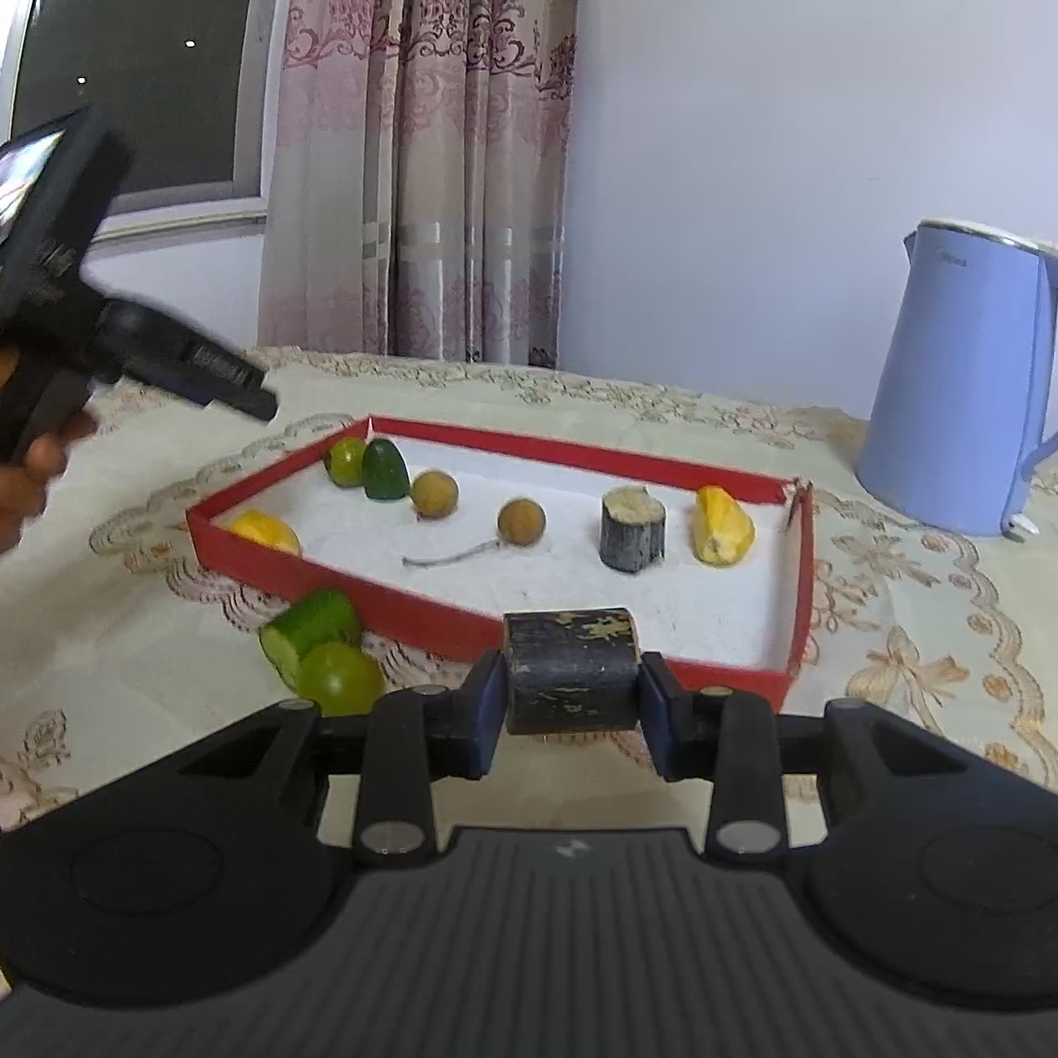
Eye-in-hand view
Prompt: The dark sugarcane chunk at pixel (631, 541) or the green tomato at pixel (342, 461), which one's closer?
Response: the dark sugarcane chunk

Prompt: How far should the jaws open to grab the dark sugarcane chunk at pixel (631, 541), in centimetres?
Response: around 3.4 cm

Prompt: The dark sugarcane chunk at pixel (631, 541): how long, in centimetres?
Response: around 4.9 cm

